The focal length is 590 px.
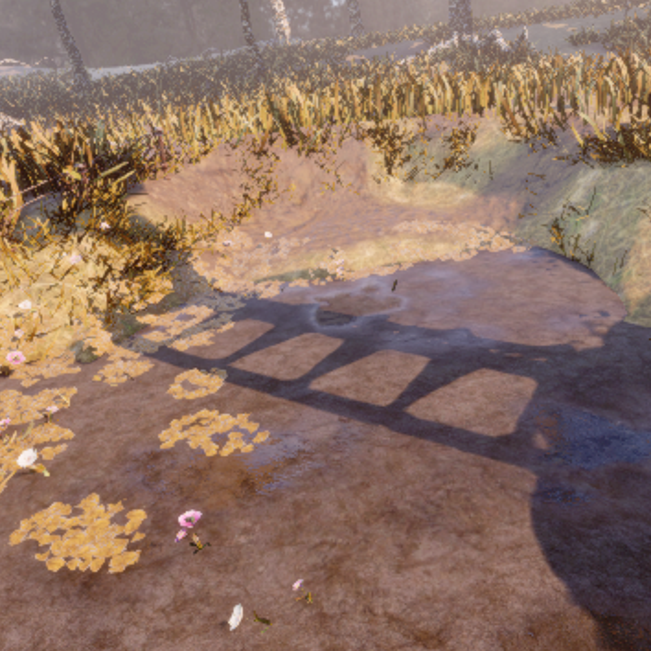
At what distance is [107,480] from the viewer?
214 inches

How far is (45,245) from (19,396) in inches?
110

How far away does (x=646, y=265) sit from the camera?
746cm

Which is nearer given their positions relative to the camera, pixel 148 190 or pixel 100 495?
pixel 100 495

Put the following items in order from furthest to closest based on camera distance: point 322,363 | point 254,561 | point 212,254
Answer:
point 212,254 → point 322,363 → point 254,561

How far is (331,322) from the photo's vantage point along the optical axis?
797 centimetres

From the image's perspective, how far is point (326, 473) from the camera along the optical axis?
5017 mm

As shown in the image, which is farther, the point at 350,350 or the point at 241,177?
the point at 241,177

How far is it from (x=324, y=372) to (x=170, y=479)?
2086 mm

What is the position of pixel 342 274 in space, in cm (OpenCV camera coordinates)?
(33, -85, 971)

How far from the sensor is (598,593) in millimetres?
3510

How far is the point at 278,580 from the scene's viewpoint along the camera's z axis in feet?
13.3

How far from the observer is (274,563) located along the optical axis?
4.20m

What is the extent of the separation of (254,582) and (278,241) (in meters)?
7.95

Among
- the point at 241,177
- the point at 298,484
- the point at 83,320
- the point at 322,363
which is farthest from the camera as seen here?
the point at 241,177

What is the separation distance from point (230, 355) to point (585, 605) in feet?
16.5

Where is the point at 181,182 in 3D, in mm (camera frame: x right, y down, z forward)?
(-2879, -2925, 12242)

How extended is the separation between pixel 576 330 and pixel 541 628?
4.13 meters

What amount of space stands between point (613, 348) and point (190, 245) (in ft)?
23.4

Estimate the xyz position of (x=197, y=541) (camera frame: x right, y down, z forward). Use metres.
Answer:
(-0.90, 1.55, 4.41)

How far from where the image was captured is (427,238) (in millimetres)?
10395

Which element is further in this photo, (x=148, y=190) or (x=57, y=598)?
(x=148, y=190)

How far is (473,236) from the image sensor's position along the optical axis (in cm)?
1023
